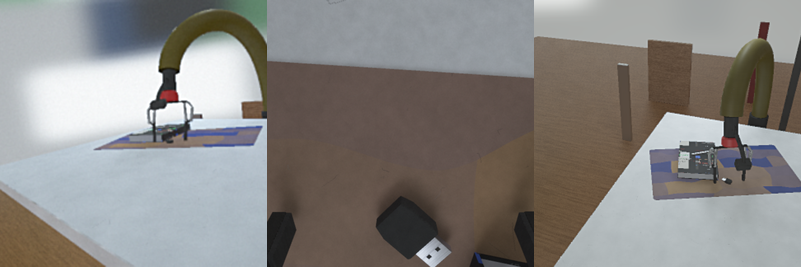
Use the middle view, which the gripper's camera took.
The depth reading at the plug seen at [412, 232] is 4.8 inches.
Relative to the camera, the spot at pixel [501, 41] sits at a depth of 4.5 inches.
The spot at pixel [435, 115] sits 4.7 inches from the camera.
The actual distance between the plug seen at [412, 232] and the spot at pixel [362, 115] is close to 2.1 inches.
